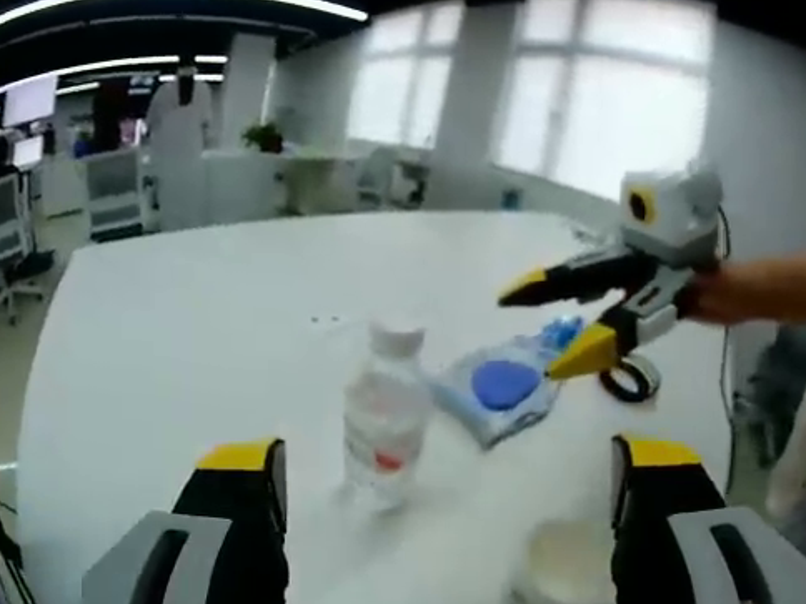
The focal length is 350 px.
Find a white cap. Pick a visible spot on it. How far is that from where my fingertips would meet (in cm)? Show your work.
Where the fingertips would meet: pixel (433, 429), depth ≈ 12.4 cm
White cap: pixel (395, 340), depth ≈ 20.3 cm
Ahead = object depth - fingertip depth = 20.3 - 12.4 = 7.9 cm
Right of the fingertips ≈ -2.4 cm
Down from the fingertips ≈ -2.3 cm
Straight-line distance = √(ahead² + right² + down²) = √(7.9² + (-2.4)² + (-2.3)²) = 8.6 cm
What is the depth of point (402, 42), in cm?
330.9
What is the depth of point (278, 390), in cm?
36.6
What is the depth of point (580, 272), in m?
0.284
